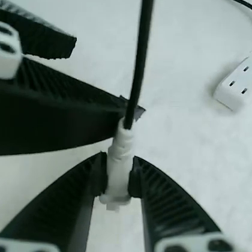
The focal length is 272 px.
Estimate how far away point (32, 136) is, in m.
0.08
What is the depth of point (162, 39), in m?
0.30
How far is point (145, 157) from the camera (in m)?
0.23
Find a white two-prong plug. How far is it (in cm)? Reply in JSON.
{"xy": [117, 178], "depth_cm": 12.4}
